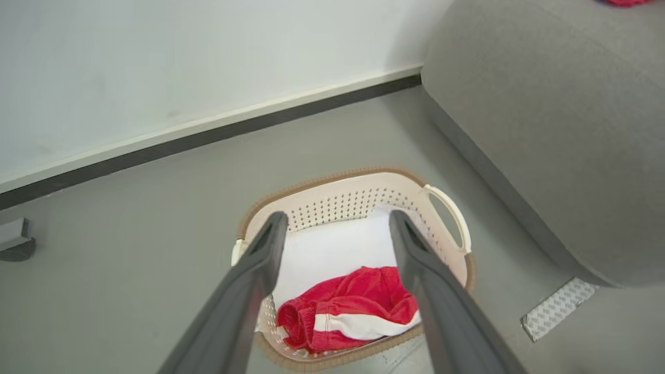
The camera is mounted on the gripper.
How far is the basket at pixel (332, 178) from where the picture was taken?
~404 millimetres
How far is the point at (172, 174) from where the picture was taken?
~571 millimetres
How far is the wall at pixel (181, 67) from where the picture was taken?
~466 millimetres
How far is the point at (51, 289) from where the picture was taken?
~431 millimetres
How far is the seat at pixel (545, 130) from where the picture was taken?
~368 millimetres
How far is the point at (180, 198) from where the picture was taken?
~541 millimetres
